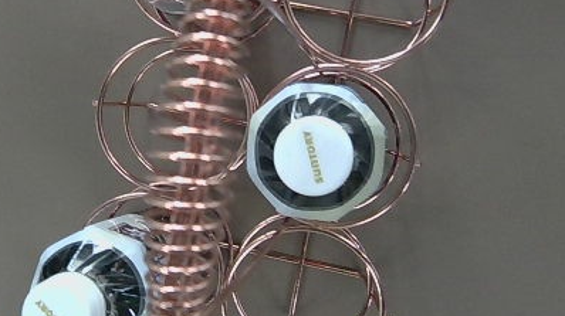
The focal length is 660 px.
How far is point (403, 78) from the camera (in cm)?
44.0
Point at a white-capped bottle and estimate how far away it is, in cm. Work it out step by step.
Pixel: (84, 306)
Endpoints: (30, 287), (145, 289)
Apparent size = √((145 − 30)² + (289 − 287)²) = 115 px
Actual size ≈ 5.5 cm
Depth = focal length × actual size / apparent size = 660 × 5.5 / 115 = 31.6 cm
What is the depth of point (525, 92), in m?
0.428
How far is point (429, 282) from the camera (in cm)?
43.9
